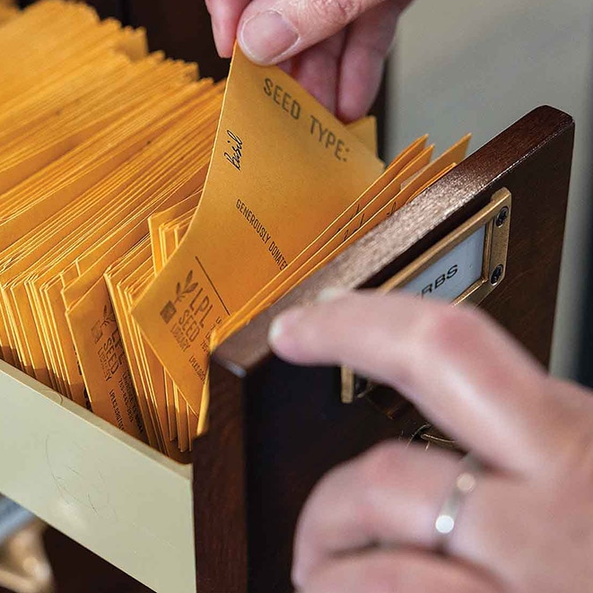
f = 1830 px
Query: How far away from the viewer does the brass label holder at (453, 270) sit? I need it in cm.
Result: 44.2
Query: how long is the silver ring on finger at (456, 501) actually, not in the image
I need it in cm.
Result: 2.0
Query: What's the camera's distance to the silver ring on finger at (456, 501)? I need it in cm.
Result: 36.5
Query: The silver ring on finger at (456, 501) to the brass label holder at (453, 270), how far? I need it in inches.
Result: 3.5
